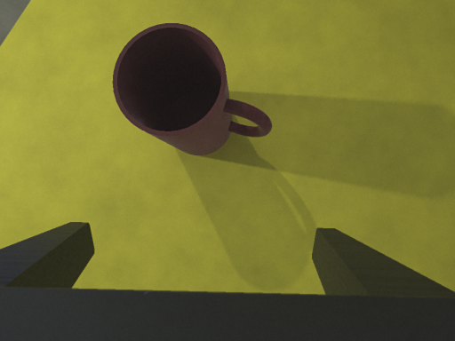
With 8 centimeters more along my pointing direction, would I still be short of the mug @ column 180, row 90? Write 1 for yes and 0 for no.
1
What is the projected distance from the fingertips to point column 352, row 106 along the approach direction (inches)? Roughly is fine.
7 inches
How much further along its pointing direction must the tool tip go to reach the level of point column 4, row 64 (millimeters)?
210 millimeters
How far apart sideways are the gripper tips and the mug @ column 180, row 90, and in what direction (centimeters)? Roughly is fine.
Left by 4 centimeters
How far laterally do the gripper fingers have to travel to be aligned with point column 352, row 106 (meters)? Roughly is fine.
Right by 0.14 meters
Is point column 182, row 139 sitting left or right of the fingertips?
Left
